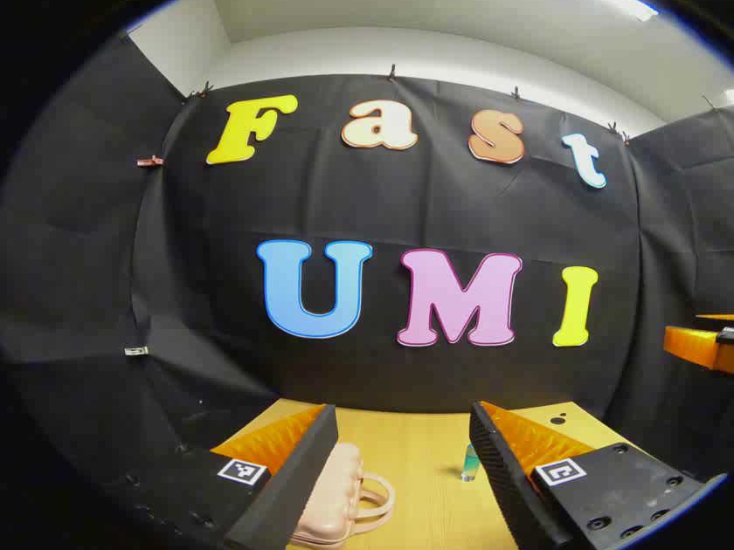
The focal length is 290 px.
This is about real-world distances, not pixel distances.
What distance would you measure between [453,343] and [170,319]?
96.9 cm

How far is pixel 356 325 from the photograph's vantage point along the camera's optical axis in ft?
2.706

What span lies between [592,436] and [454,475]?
1.602 feet

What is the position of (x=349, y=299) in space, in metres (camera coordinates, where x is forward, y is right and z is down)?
(0.817, -0.053, 0.081)

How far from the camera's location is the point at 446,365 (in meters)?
0.807

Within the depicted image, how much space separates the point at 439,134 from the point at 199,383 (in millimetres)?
1289

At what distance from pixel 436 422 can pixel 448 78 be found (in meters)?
1.480

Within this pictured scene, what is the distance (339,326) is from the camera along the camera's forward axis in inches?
32.33

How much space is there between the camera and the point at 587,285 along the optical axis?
748 mm

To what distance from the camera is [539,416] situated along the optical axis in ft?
2.415

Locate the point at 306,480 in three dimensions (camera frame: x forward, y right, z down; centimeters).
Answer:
(8.5, -3.0, 9.5)

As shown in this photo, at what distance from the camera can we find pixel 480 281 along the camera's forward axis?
78.1 centimetres

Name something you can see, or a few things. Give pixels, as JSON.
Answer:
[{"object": "bench", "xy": [422, 518]}]

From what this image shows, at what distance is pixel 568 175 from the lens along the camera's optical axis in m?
0.767

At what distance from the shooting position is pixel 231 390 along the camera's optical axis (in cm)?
87.3
